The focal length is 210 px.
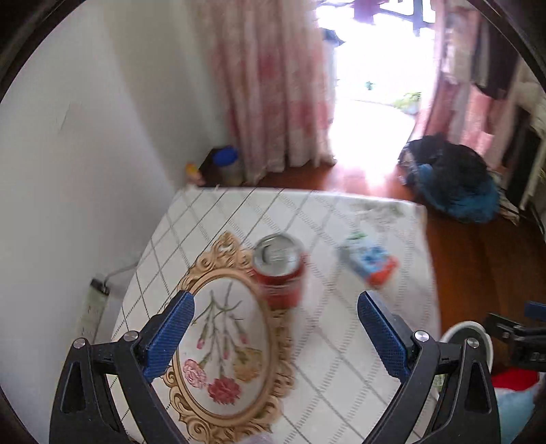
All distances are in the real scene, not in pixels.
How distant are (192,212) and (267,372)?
1.136 feet

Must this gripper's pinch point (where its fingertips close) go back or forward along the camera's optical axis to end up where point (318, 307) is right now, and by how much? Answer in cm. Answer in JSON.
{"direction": "forward", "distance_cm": 15.5}

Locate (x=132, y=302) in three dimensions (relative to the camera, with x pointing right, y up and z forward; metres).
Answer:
(-0.269, -0.135, 0.309)

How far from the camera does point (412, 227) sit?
1.140 feet

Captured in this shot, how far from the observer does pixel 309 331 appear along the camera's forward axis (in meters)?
0.27

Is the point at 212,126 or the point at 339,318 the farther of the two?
the point at 212,126

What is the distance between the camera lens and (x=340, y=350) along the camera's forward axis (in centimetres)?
24.2

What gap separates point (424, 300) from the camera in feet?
0.86

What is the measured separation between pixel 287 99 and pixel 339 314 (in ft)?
3.15

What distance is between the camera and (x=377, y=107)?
5.887ft

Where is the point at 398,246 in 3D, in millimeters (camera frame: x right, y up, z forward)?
(222, -28, 327)

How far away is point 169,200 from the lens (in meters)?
0.92

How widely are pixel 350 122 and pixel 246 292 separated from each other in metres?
1.78

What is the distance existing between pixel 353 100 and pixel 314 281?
7.974 feet

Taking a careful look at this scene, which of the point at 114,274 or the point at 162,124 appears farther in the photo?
the point at 162,124

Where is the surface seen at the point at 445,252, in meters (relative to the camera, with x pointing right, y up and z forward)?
(0.821, -0.105, 0.748)

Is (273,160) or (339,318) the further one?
(273,160)

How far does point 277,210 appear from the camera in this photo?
0.41 m

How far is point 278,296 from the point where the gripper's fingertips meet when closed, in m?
0.12

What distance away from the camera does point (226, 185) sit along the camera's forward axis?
1.12 metres

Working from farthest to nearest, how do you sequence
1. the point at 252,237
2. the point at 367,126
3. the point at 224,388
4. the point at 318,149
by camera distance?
the point at 367,126 > the point at 318,149 > the point at 252,237 > the point at 224,388

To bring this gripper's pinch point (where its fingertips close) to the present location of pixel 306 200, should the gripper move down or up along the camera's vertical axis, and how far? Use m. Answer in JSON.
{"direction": "up", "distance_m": 0.096}

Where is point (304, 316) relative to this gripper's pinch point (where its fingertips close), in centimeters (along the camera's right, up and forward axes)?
(4.3, -8.8, 14.9)

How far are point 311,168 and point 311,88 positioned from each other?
48.6 cm

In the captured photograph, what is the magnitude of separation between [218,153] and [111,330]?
0.99 m

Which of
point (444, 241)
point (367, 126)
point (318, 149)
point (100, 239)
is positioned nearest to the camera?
point (100, 239)

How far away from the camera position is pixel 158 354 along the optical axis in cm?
6.3
